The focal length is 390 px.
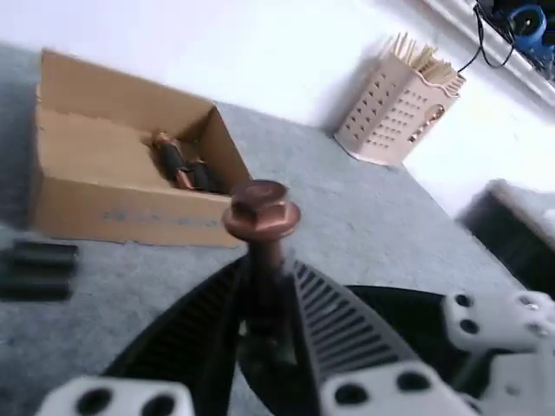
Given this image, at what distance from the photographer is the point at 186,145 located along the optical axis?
38.6cm

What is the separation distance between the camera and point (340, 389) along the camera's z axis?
0.239ft

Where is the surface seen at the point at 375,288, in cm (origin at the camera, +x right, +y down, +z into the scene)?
(3.5, 2.8, 13.9)

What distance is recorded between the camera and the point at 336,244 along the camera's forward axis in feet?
1.196

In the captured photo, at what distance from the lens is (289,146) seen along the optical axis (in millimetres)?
457

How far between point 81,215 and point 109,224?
0.018 meters

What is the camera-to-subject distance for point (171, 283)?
24.3 centimetres

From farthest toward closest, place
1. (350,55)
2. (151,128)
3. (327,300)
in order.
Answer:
1. (350,55)
2. (151,128)
3. (327,300)

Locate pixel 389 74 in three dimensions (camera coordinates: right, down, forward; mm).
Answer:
(182, -215, 634)

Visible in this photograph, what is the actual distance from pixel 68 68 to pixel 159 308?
0.225m

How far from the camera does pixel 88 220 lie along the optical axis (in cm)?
24.5

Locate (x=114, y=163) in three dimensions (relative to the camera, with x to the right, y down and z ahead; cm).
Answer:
(-12.2, -3.4, 29.5)

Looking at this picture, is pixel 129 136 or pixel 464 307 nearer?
pixel 464 307

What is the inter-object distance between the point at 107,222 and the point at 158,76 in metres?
0.295

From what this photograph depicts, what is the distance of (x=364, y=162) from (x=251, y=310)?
44.9 cm

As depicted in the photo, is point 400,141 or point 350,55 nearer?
point 350,55

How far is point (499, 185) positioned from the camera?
47.75 inches

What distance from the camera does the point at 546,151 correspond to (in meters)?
1.165

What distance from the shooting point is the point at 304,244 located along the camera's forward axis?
13.39 inches

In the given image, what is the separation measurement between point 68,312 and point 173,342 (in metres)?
0.138

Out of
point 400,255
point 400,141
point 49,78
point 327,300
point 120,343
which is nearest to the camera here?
point 327,300

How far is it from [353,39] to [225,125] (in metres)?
0.317

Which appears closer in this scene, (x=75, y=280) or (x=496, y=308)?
(x=496, y=308)
